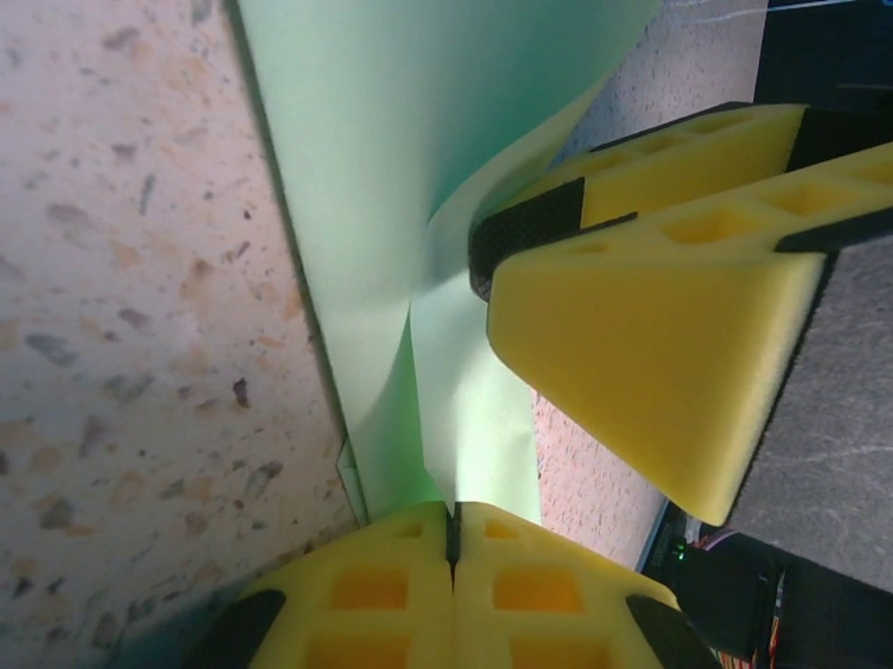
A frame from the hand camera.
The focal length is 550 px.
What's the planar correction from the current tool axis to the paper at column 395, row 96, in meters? left by 0.008 m and up by 0.068 m
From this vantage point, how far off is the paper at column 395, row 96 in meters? 0.074 m
